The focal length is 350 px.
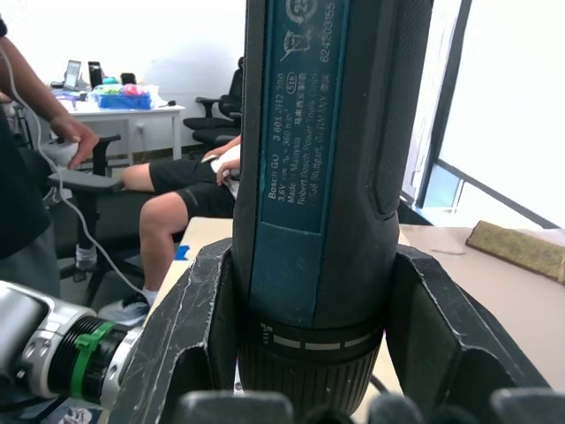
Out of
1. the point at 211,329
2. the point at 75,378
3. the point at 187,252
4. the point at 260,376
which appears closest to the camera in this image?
the point at 211,329

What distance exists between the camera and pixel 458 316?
61mm

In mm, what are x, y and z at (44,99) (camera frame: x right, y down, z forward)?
(-545, -256, 786)

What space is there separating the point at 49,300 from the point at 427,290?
11.46 inches

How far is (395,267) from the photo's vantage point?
79 mm

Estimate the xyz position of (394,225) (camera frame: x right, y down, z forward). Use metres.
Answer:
(0.023, 0.003, 0.071)

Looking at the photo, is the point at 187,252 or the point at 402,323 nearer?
the point at 402,323

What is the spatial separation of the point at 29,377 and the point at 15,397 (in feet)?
0.11

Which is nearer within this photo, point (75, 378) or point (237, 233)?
point (237, 233)

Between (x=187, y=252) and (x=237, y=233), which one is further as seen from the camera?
(x=187, y=252)

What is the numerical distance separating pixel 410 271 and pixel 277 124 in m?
0.04

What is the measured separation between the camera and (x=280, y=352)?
2.98 inches

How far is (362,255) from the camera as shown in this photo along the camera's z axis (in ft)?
0.22

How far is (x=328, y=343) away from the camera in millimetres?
73

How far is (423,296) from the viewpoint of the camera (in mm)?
67

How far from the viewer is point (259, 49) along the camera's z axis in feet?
0.20

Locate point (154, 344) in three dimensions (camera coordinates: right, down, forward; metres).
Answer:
(-0.022, 0.023, 0.059)

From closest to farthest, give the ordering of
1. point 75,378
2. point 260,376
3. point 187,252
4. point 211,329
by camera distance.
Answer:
point 211,329 < point 260,376 < point 75,378 < point 187,252

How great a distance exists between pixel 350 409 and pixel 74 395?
23.6 cm

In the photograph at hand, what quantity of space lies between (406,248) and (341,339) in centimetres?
2.7

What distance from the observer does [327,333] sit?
0.07 metres

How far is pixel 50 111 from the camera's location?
0.80 m

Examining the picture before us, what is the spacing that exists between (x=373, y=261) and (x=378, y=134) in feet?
0.08
